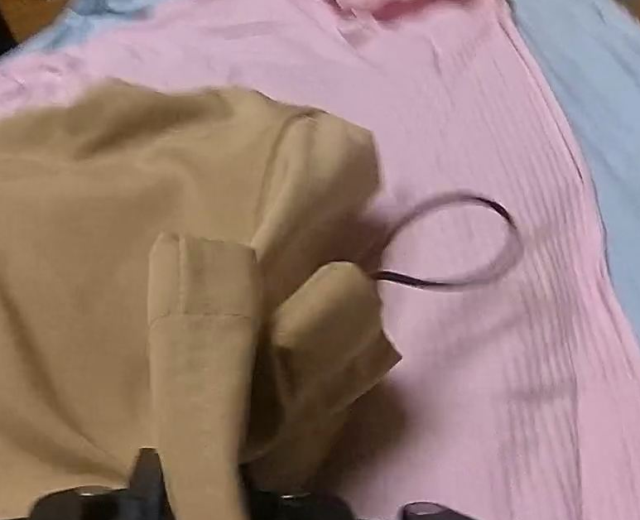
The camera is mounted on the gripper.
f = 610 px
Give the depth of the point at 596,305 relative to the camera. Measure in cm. 21.0
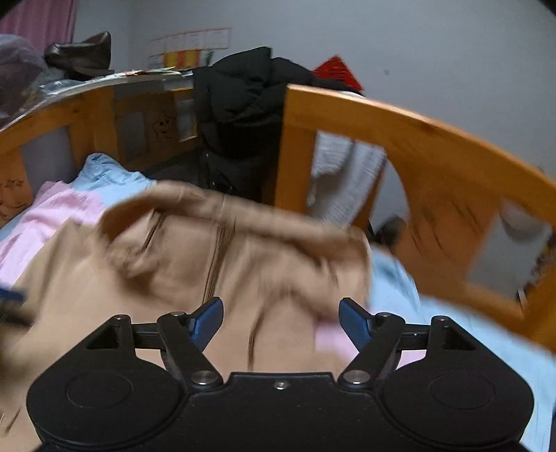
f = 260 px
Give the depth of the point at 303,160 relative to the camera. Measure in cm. 33.0
